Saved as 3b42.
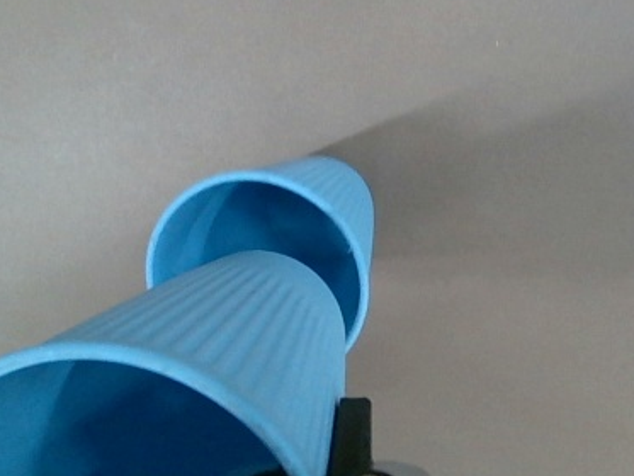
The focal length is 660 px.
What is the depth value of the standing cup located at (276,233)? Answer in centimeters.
The standing cup located at (276,233) sits about 32.6 cm away.

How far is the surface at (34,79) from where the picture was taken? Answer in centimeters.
The depth is 34.8 cm.

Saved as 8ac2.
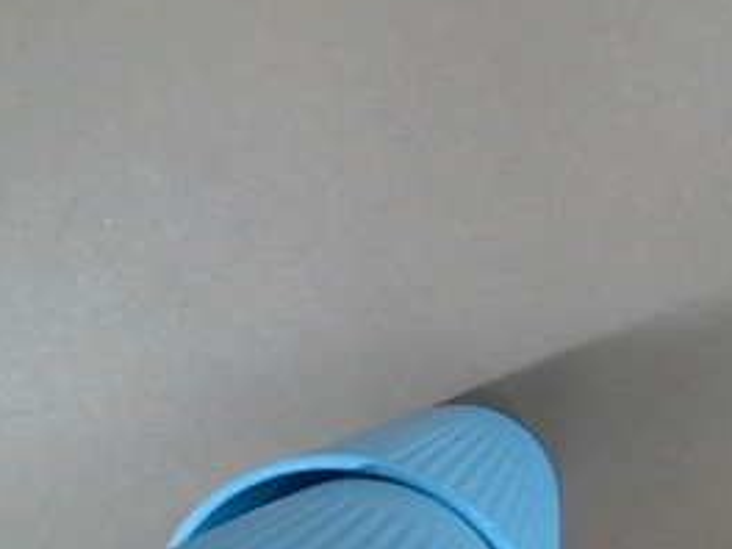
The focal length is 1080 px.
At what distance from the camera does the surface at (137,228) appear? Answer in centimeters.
32.4 cm.

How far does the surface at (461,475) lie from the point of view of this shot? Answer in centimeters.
Roughly 21.0 cm.

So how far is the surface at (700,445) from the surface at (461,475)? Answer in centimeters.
Best guess: 10.2 cm.

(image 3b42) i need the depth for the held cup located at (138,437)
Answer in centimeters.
Roughly 19.0 cm.

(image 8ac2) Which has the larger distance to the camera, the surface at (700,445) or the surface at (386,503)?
The surface at (700,445) is further.

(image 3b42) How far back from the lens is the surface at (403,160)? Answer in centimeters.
Close to 31.8 cm.

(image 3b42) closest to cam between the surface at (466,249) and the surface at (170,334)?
the surface at (170,334)

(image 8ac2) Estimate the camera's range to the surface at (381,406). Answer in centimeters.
30.9 cm from the camera.

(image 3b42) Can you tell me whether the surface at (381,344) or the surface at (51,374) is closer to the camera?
The surface at (51,374) is the nearer one.

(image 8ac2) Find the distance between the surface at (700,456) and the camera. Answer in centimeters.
The camera is 28.3 cm from the surface at (700,456).

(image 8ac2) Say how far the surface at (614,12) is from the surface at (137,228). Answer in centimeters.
Roughly 14.6 cm in a straight line.

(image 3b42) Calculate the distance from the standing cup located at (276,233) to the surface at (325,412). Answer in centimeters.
Roughly 19.0 cm.

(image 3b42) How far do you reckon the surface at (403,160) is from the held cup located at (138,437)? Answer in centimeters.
Close to 18.3 cm.

